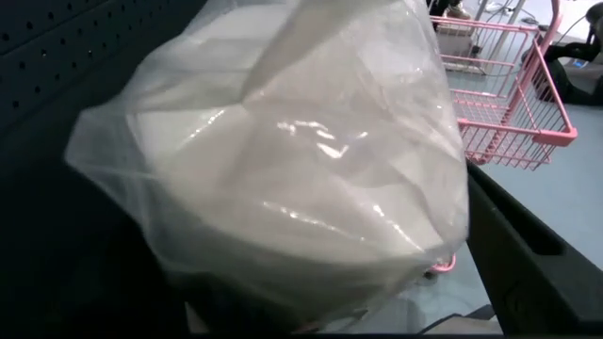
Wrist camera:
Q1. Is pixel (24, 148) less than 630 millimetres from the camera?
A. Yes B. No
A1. A

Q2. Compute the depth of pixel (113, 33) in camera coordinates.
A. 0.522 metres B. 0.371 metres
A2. B

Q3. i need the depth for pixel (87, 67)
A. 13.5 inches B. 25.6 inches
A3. A

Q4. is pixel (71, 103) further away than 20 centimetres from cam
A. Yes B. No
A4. A

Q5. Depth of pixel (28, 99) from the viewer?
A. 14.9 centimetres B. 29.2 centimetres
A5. B

